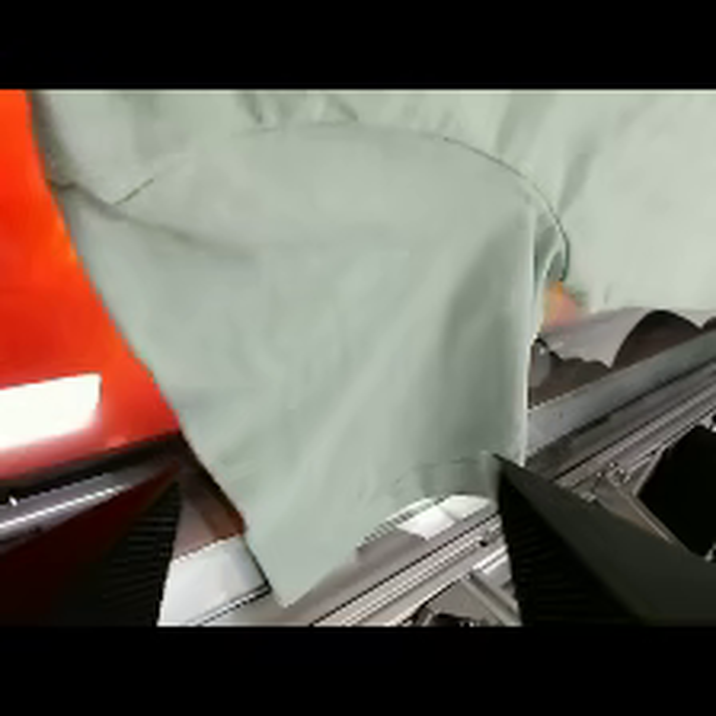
Q1. the camera and the surface at (x=378, y=254) less than 50 cm apart?
A1. yep

Q2. Give me the depth of the surface at (x=644, y=513).
A2. 50.2 cm

Q3. The surface at (x=397, y=401) from the surface at (x=378, y=254), distance?
A3. 7.6 cm

